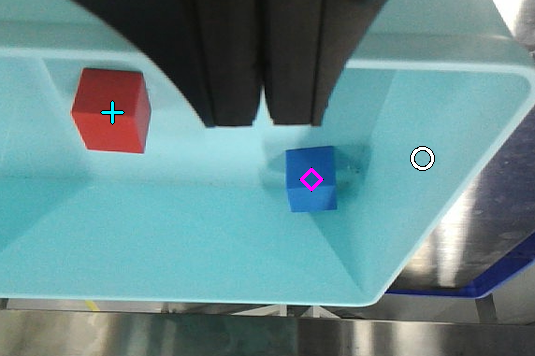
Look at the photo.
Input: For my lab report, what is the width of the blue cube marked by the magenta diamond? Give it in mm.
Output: 35 mm
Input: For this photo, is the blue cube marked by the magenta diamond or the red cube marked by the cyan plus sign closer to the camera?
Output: The red cube
